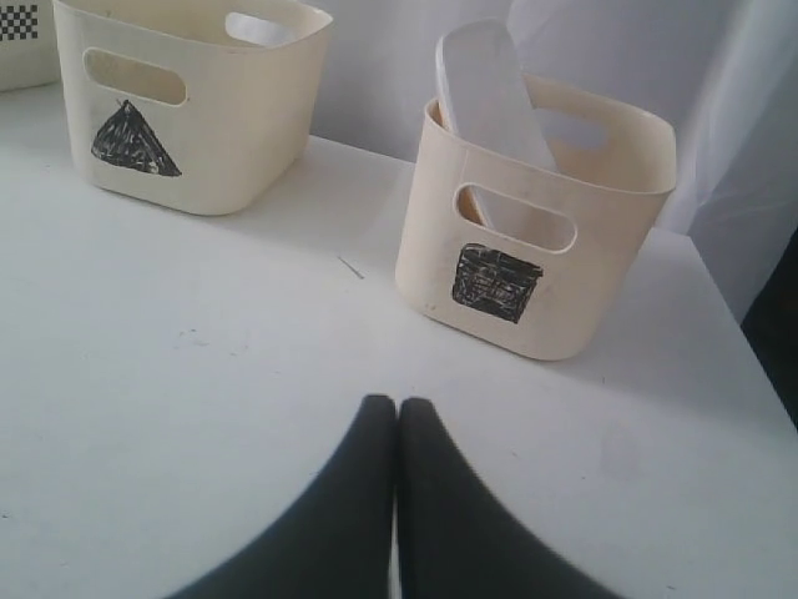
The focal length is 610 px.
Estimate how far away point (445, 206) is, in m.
0.422
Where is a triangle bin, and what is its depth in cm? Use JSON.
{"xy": [187, 99], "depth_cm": 45.7}
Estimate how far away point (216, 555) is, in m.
0.274
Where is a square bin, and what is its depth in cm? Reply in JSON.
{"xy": [536, 237], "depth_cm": 43.5}
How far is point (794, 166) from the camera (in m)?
0.721
